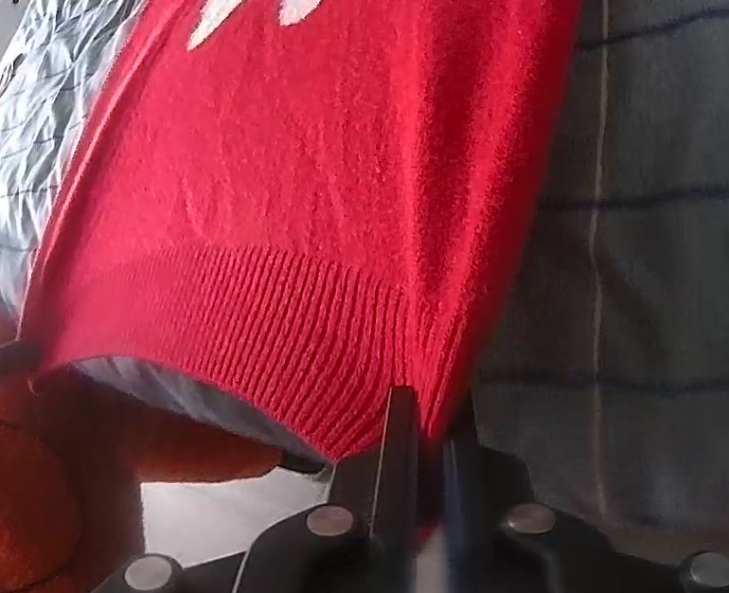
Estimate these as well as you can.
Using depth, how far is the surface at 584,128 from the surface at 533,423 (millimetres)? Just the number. 84
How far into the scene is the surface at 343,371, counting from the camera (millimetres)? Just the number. 159
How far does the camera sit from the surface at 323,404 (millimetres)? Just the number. 158
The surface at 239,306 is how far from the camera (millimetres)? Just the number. 193
